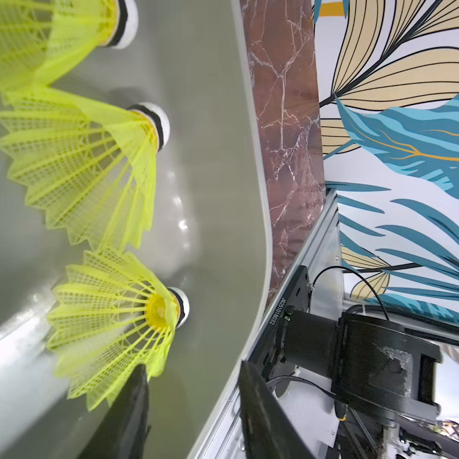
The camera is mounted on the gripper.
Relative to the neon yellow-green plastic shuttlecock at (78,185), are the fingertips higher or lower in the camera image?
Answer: The fingertips are lower in the camera image.
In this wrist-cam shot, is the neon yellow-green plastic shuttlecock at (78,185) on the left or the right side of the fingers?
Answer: Left.
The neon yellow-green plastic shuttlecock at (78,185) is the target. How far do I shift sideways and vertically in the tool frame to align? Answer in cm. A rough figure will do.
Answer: The sideways and vertical offset from the gripper's axis to the neon yellow-green plastic shuttlecock at (78,185) is 6 centimetres left and 5 centimetres up.
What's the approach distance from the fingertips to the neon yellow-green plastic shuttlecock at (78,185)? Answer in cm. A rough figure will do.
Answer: The neon yellow-green plastic shuttlecock at (78,185) is 6 centimetres ahead.
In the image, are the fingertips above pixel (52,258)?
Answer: No.
